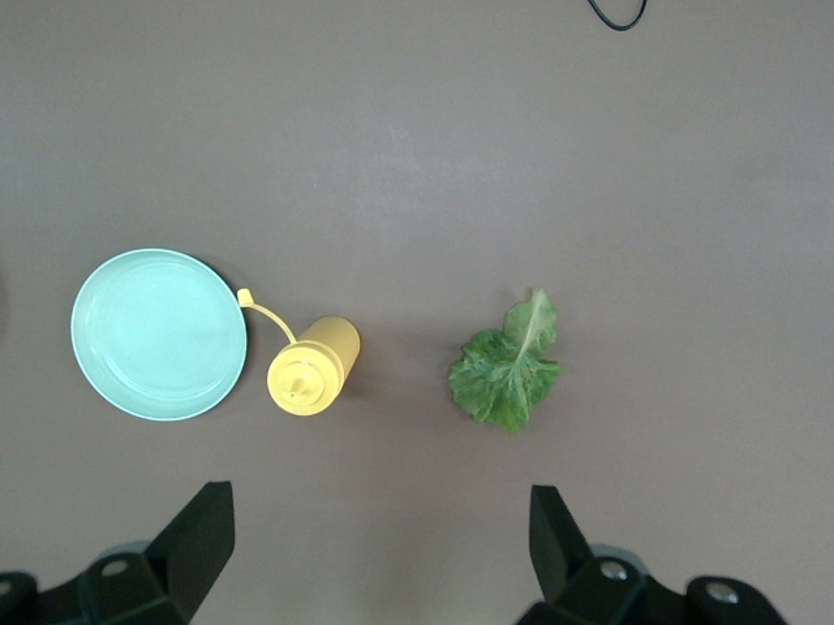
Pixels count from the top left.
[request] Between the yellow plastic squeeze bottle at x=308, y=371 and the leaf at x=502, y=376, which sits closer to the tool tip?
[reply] Closest is the yellow plastic squeeze bottle.
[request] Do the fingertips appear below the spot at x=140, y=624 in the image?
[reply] No.
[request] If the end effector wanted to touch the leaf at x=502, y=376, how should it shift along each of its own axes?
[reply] Move 10.9 cm right, 6.0 cm down and 41.2 cm forward.
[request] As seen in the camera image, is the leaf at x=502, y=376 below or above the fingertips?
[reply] The leaf at x=502, y=376 appears above the fingertips in the camera image.
